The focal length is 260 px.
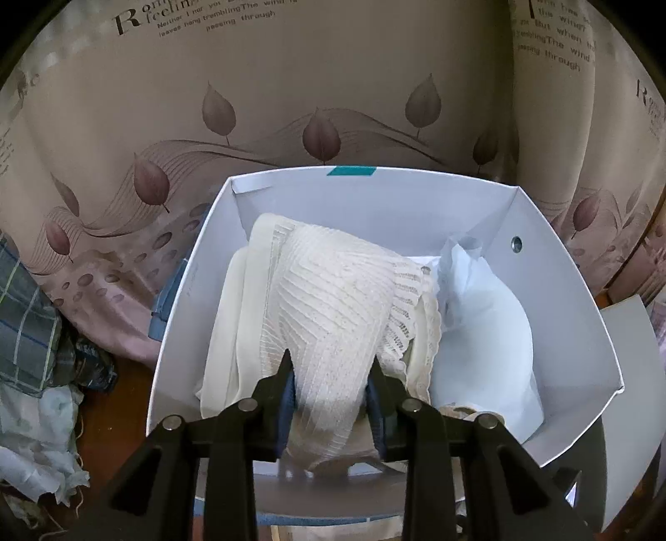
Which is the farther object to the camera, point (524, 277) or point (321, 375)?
point (524, 277)

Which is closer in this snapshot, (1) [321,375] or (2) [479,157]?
(1) [321,375]

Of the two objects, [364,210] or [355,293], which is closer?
[355,293]

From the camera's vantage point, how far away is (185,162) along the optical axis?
0.330 metres

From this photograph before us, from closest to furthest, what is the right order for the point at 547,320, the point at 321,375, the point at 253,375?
the point at 321,375
the point at 253,375
the point at 547,320

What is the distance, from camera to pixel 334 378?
9.7 centimetres

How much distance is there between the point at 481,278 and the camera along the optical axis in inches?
6.83

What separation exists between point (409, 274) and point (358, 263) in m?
0.034

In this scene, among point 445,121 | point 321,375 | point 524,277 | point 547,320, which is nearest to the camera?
point 321,375

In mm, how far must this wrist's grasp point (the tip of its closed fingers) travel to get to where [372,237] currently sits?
160

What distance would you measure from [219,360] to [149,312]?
18.36 inches

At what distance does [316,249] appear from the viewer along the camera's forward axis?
0.116 m

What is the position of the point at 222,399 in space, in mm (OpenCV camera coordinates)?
(-59, 63, 124)

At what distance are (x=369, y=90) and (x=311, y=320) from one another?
12.84 inches

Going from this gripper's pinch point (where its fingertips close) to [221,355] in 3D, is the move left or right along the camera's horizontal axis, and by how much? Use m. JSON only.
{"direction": "left", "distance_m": 0.059}

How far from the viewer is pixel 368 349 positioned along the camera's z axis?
0.332 ft

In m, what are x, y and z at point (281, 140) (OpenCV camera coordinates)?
(-0.073, -0.225, 0.344)

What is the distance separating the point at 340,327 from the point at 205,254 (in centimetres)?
11.0

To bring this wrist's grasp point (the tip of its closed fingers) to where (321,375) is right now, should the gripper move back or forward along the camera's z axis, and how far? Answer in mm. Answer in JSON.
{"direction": "back", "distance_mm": 34}

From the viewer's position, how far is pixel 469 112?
27.8 cm

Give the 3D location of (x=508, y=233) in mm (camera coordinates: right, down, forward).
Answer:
(205, -61, 234)

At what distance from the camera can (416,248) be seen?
27.1 cm

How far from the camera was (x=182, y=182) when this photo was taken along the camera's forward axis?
1.155 ft

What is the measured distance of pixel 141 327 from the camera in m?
0.451

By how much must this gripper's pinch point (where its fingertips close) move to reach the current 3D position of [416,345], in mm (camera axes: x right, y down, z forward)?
(51, -1, 8)

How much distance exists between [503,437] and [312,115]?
0.392 meters

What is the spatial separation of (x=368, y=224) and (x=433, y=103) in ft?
0.746
